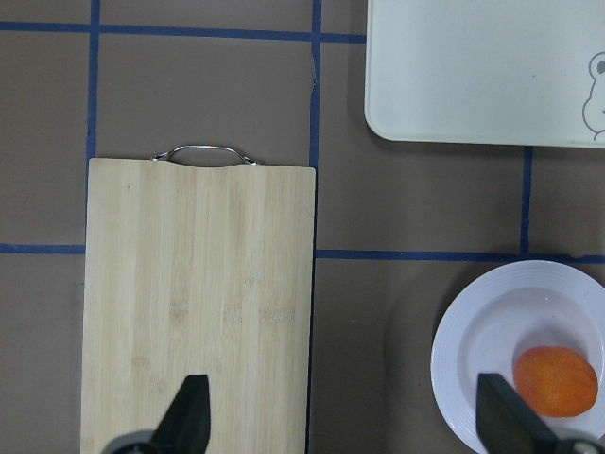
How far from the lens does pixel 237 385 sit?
18.61 inches

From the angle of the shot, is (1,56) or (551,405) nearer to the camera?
(551,405)

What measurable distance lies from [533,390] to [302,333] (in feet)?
0.789

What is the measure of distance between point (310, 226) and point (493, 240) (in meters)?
0.208

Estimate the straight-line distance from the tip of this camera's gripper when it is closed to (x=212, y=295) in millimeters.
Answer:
329

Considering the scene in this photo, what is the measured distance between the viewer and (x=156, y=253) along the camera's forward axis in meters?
0.466

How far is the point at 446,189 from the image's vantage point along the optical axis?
1.598 feet

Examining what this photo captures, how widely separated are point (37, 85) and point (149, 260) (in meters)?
0.223

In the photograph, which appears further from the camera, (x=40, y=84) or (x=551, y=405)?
(x=40, y=84)

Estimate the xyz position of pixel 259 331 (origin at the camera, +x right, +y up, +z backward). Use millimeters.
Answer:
(-51, -114, -472)

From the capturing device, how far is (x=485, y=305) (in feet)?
1.540

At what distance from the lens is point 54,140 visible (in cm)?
46.8

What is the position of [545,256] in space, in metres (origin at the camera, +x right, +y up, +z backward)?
(0.272, -0.035, -0.496)

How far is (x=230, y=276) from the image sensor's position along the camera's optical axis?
0.469 meters

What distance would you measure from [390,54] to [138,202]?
315 mm

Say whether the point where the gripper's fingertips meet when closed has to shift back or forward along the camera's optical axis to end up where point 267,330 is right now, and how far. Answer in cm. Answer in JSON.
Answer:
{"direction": "forward", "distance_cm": 31.2}

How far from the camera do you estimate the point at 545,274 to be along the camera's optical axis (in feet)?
1.524

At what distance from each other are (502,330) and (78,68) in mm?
544

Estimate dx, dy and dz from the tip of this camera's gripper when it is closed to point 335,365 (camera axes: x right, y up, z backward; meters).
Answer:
(0.020, -0.098, -0.330)

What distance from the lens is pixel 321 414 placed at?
0.492m

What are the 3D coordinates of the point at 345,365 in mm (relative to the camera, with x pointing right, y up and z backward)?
(44, -156, -491)

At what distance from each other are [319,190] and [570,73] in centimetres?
30.8

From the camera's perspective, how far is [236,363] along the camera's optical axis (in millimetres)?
472

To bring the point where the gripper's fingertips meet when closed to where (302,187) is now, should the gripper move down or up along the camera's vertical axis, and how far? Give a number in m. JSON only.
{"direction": "up", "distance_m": 0.100}
